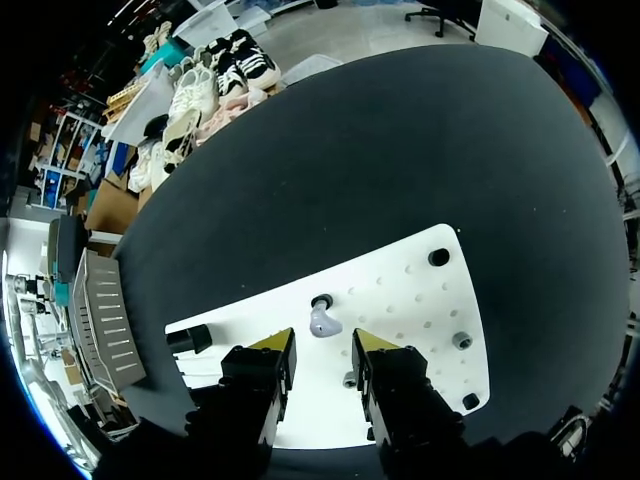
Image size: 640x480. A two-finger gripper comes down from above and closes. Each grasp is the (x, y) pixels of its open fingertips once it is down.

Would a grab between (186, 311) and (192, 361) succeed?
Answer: Yes

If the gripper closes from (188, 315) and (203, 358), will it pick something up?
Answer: Yes

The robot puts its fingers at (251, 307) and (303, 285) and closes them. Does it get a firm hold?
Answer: No

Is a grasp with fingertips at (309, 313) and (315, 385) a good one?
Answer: No

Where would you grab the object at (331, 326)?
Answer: [[306, 352], [353, 274]]

